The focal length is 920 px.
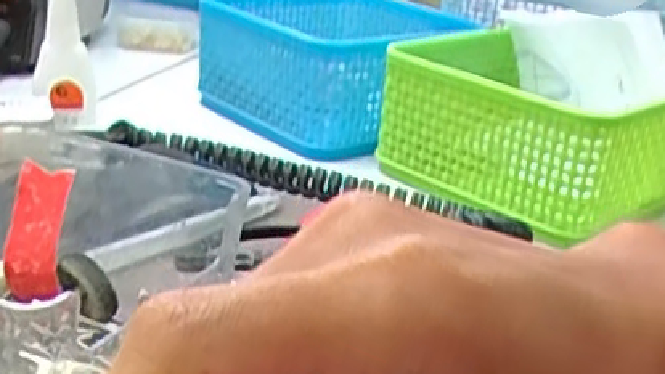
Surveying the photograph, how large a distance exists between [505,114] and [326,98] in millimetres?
98

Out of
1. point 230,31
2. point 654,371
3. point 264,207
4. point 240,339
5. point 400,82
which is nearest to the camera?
point 240,339

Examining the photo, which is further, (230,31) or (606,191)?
(230,31)

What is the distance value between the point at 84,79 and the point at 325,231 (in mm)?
325

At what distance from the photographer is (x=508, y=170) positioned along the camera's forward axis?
0.418 meters

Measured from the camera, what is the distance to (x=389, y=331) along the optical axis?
0.513 ft

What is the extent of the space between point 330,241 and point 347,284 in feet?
0.080

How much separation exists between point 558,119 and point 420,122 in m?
0.075

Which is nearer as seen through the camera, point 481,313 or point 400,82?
point 481,313

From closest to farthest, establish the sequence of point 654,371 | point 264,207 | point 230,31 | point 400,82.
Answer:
point 654,371, point 264,207, point 400,82, point 230,31

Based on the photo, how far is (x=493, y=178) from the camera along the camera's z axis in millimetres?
425

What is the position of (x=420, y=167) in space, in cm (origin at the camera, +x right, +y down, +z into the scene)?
(4.3, -1.0, 45.2)

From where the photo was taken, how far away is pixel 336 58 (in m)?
0.463

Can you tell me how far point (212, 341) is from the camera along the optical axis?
0.476ft

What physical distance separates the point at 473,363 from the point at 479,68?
1.243ft

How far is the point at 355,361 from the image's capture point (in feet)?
0.511

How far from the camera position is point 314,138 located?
0.474 meters

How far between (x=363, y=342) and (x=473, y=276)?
26 mm

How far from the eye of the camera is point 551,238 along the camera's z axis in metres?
0.411

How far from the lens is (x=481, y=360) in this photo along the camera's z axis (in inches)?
6.49

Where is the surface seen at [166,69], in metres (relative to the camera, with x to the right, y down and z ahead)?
(-0.116, -0.082, 0.640)

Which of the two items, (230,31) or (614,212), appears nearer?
(614,212)

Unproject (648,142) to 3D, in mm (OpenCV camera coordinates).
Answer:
(146, -21, 422)
